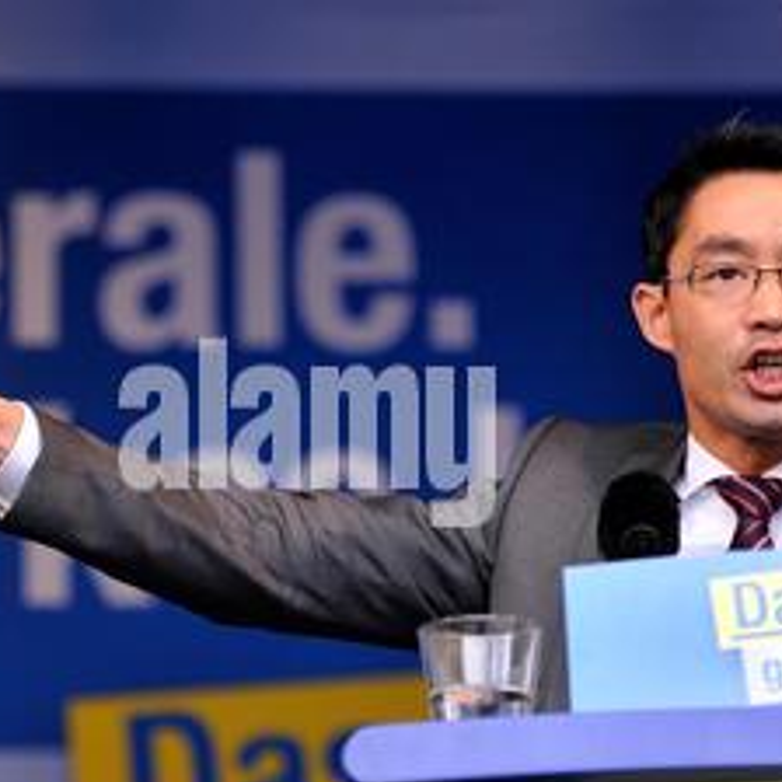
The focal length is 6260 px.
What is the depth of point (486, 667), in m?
4.117
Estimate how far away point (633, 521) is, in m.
4.680
